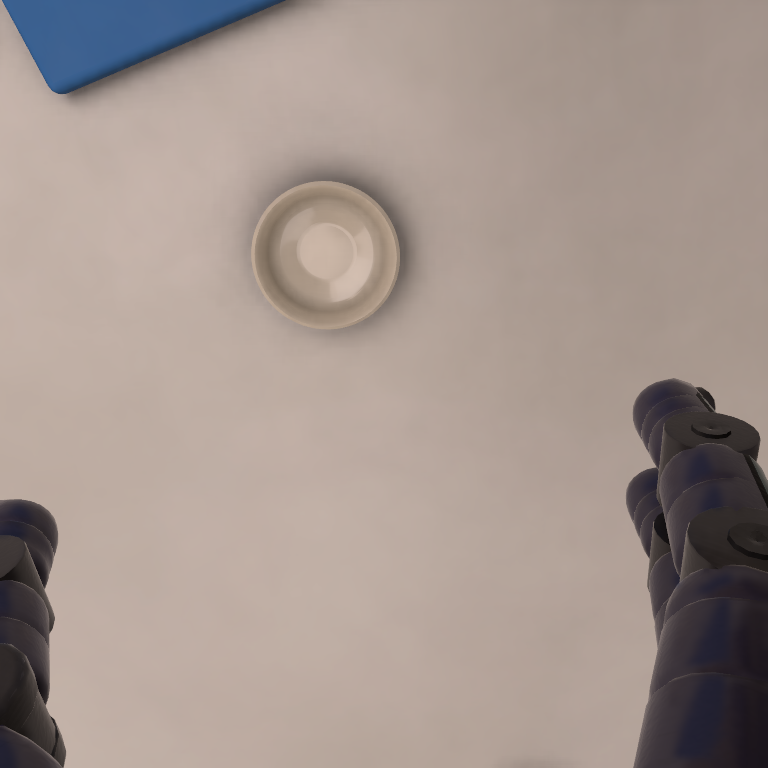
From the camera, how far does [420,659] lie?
41.3 centimetres

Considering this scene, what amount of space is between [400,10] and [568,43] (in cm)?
7.6

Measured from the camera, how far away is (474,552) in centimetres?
38.0

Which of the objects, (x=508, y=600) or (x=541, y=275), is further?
(x=508, y=600)

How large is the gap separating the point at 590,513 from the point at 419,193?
0.219 meters

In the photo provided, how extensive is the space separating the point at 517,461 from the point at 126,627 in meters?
0.265

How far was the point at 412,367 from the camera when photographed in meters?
0.328

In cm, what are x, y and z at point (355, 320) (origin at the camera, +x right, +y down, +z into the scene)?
(-1.4, -3.0, 29.1)

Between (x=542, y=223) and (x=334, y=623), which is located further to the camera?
(x=334, y=623)

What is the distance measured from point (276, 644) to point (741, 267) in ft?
1.166

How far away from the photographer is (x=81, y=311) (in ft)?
0.995

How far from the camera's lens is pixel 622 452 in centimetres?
35.9

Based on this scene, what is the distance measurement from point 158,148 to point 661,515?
26.9cm

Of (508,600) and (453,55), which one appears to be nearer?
(453,55)

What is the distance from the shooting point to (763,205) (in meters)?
0.306

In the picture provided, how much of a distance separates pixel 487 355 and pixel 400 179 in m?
0.102

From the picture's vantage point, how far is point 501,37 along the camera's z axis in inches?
10.57

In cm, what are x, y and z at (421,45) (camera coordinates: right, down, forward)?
(1.6, -14.9, 26.8)

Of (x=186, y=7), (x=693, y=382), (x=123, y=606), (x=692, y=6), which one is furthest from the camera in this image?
(x=123, y=606)

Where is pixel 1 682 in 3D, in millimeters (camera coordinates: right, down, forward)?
(-36, 28, 57)

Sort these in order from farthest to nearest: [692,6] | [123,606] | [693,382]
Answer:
[123,606] → [693,382] → [692,6]

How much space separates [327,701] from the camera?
0.422 metres

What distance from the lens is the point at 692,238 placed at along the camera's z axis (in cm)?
31.1
